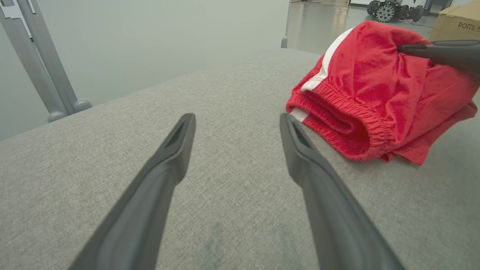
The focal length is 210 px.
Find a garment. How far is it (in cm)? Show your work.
Pixel: (369, 93)
Edges: (327, 51), (437, 138)
Apparent size = sqrt((437 - 327)**2 + (138 - 51)**2) = 140 px
Physical size ~ 14.6 cm
Depth = focal length * physical size / apparent size = 210 * 14.6 / 140 = 21.9 cm
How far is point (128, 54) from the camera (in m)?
0.630
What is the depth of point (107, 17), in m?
0.554
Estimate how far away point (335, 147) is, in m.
0.224
